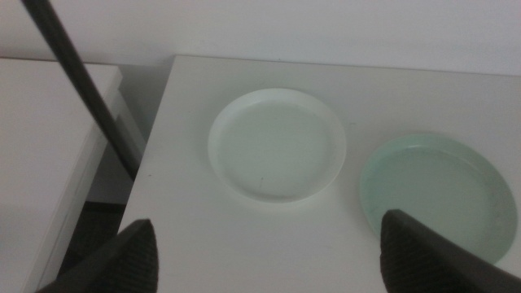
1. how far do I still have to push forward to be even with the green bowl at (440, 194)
331 mm
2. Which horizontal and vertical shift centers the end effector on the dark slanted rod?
182 mm left, then 0 mm up
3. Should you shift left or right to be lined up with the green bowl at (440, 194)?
Right
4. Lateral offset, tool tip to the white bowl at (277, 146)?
21 mm right
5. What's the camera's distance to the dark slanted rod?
370 mm
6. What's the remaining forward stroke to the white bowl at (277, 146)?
392 mm
